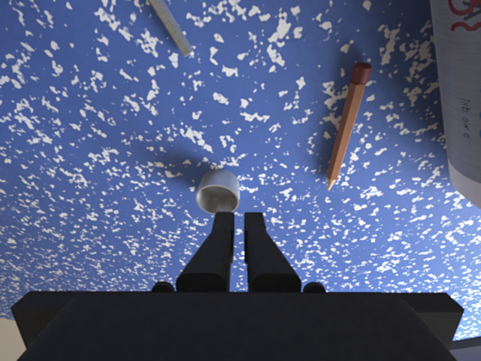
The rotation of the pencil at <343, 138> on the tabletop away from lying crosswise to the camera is 87 degrees.
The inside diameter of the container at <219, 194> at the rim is 3 cm.
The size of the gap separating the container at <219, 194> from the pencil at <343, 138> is 6 cm.
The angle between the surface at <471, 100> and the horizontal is 69 degrees.
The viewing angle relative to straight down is 42 degrees.
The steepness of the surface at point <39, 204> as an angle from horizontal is 0 degrees.
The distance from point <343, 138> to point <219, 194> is 10 cm.
